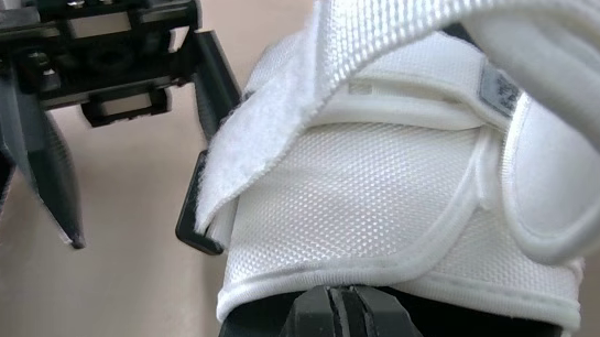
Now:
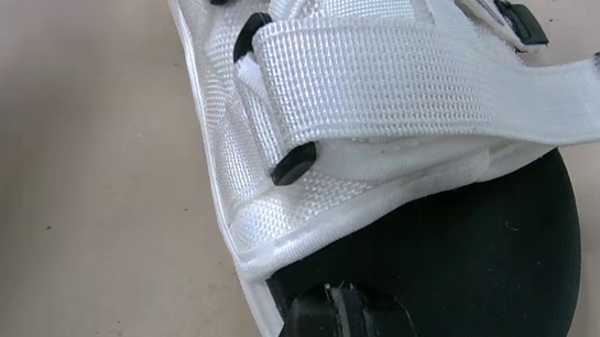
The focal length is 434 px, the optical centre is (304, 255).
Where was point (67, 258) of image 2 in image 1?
out of view
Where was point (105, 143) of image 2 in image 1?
[163, 288]
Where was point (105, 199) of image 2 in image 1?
[166, 331]
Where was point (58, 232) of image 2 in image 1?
out of view
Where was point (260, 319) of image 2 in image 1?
out of view
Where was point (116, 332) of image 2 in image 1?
out of view
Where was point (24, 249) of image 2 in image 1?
out of view
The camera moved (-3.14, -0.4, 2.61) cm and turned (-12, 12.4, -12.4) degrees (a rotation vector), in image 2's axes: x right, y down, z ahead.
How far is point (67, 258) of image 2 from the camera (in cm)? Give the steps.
Same point in image 1: out of view, so can't triangulate
Estimated depth: about 12.0 cm
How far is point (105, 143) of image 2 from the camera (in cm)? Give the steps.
Same point in image 1: (163, 288)
Lens distortion: small
Corrected for the turn = (163, 288) rotated by (12, -12.4, 12.4) degrees = (53, 150)
Shift in x = 53 - 105 = -52 px
Pixels from centre = 53 - 304 = -251 px
Depth = (focal length * move right - pixels from centre * move ahead) / shift = (434 * (-3.14) - (-251) * 2.61) / (-52) = (-1362.76 - (-655.11)) / (-52) = -707.65 / (-52) = 13.6 cm
